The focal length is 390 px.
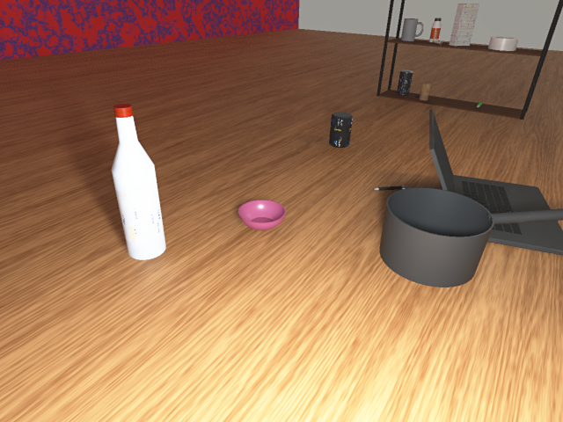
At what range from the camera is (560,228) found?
918mm

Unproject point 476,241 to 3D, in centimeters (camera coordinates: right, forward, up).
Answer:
(34.6, 69.1, -5.4)

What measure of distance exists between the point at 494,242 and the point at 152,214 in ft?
2.43

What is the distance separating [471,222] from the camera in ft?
2.68

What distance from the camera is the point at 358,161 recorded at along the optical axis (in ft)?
4.20

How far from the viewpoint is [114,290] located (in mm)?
706

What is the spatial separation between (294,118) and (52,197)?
3.318ft

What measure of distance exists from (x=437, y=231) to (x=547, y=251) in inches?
9.04

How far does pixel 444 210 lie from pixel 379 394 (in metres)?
0.47

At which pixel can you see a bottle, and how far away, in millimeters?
(136,191), 714 millimeters

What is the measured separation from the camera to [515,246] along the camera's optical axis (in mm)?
862

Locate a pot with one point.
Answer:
(442, 218)

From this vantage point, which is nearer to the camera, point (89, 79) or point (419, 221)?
point (419, 221)

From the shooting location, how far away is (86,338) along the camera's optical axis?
610 mm

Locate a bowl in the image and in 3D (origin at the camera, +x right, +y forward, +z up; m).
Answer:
[261, 214], at (-0.048, 0.944, -0.007)

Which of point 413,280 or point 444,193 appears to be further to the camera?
point 444,193

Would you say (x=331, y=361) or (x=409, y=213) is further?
(x=409, y=213)

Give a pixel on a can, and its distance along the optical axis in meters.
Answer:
[340, 129], 1.349 meters

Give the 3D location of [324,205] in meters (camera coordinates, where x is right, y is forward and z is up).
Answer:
(0.111, 1.009, 0.015)

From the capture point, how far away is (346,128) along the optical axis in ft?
4.43

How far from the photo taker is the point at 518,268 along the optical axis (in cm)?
79.6
